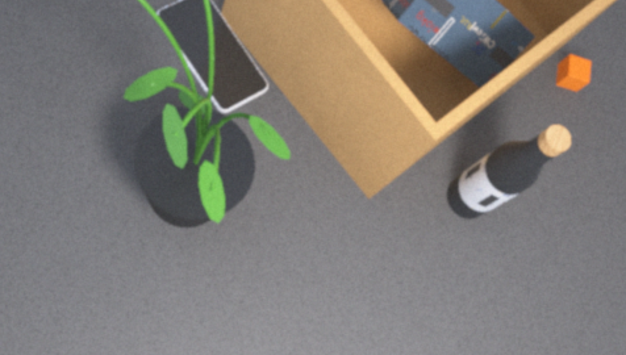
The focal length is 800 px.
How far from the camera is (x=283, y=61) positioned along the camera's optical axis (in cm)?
97.8

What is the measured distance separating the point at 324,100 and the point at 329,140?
68 mm

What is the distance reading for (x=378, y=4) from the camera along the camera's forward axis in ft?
3.616

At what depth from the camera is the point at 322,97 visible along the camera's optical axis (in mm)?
953

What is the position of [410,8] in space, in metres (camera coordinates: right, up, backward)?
(0.118, 0.202, -0.966)

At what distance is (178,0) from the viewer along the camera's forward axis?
3.389 feet

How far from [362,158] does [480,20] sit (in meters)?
0.230

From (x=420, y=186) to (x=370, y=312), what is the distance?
18.2 centimetres

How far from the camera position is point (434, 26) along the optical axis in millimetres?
985

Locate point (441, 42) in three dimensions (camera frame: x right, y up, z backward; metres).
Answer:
(0.160, 0.168, -0.998)

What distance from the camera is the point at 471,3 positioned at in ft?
3.215

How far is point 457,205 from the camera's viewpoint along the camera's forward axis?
1024 millimetres

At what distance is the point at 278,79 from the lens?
3.344ft
